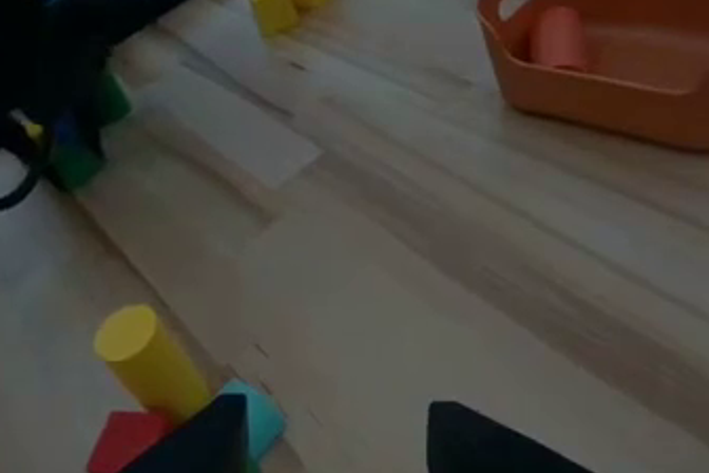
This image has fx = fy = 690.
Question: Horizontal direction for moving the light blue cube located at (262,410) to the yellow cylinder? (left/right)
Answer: left

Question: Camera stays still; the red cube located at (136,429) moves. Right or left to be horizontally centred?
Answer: right

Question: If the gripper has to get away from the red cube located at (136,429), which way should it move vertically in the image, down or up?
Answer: up

